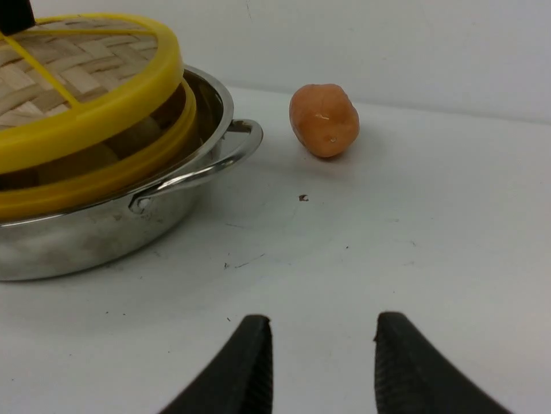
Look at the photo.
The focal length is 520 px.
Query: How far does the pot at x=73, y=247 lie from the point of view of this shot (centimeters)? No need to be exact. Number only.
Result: 31
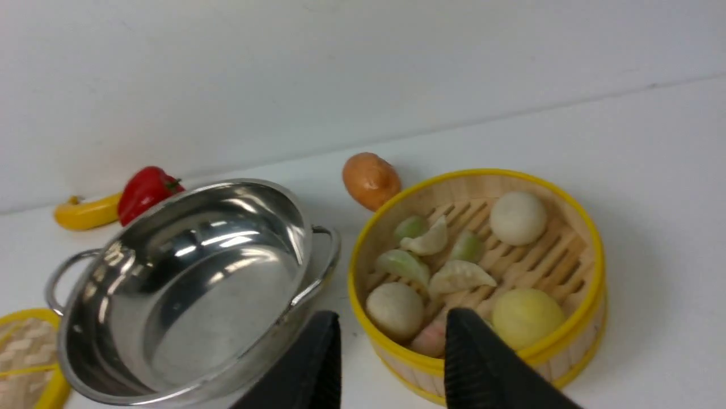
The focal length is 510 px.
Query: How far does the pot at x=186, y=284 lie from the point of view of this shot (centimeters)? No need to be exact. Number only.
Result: 54
